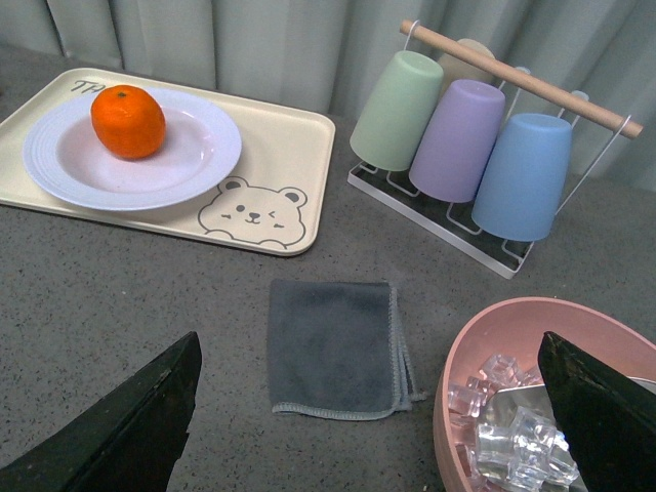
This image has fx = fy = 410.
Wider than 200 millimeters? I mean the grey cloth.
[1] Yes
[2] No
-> [2]
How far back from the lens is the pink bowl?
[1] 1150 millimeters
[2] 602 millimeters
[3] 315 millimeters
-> [3]
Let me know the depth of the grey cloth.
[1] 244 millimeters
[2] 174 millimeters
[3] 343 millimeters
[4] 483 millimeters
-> [3]
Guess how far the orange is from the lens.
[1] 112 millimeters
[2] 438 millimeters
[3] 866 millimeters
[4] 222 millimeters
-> [2]
